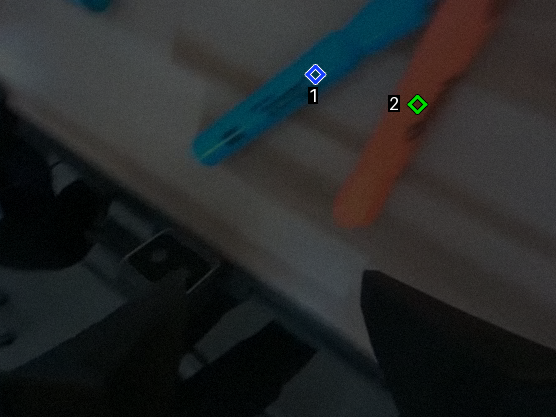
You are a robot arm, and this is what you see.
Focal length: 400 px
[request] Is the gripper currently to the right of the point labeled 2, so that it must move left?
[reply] No
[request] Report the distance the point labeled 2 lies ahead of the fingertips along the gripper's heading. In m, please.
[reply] Looks like 0.049 meters.
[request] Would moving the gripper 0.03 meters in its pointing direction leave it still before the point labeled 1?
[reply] Yes
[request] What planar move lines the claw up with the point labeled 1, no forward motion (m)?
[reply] 0.020 meters right and 0.052 meters up should do it.
